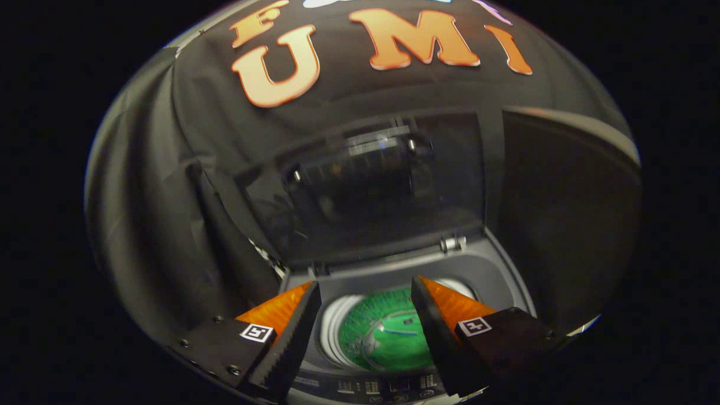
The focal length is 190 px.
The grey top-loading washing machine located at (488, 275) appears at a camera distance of 25 cm.
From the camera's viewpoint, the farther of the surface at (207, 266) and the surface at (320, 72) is the surface at (207, 266).
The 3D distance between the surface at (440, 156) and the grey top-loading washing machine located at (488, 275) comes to 36 cm.
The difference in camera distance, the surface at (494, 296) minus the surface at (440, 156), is -25 cm.
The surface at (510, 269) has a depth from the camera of 22 cm.
